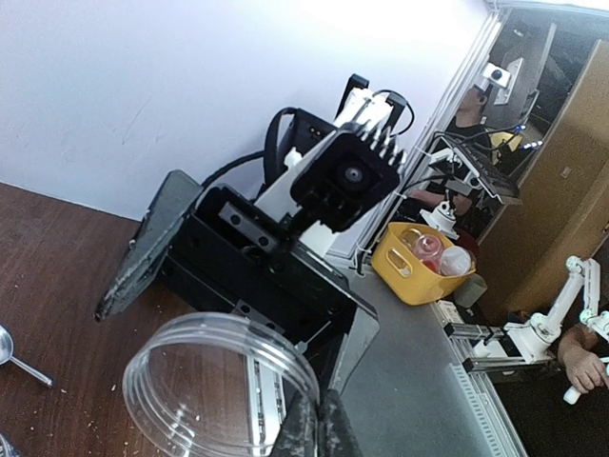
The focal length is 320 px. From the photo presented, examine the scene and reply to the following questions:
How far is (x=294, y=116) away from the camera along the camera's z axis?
0.22 metres

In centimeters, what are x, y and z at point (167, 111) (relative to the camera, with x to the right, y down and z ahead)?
(-28.5, -24.9, 55.5)

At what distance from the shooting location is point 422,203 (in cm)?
136.7

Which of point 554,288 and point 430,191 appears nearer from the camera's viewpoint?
point 430,191

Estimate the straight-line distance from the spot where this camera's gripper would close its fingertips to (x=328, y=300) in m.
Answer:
0.09

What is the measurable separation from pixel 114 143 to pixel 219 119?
0.23 meters

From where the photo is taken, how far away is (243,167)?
0.65m

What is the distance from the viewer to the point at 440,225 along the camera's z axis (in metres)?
1.26

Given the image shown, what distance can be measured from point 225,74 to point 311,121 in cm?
42.4

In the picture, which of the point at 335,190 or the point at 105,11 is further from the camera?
the point at 105,11

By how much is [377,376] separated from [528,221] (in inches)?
92.72

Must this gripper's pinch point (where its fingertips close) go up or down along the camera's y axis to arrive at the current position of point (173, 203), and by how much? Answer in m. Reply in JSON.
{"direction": "up", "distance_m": 0.069}

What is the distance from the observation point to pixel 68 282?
40.7 centimetres

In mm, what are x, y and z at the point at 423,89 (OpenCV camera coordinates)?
(244, -325, 624)

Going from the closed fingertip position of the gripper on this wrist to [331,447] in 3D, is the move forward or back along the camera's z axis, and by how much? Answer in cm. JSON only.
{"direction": "back", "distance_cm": 3.2}

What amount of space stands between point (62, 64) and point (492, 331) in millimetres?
1224

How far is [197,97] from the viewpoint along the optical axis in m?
0.55

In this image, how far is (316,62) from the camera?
55.9 centimetres

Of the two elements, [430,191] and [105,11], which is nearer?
[105,11]

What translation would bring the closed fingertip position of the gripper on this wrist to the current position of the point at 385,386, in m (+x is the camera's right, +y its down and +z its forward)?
(0.131, 0.212, 0.431)

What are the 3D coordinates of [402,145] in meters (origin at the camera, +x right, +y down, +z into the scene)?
(0.207, -0.213, 0.693)

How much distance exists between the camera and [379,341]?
0.61 metres

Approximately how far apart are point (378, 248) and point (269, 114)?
0.43 meters

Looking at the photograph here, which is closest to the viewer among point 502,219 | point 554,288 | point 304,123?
point 304,123

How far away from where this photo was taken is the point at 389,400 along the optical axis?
49.9cm

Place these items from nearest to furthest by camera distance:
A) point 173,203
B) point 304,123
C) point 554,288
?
point 173,203, point 304,123, point 554,288

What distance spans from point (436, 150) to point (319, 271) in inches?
25.27
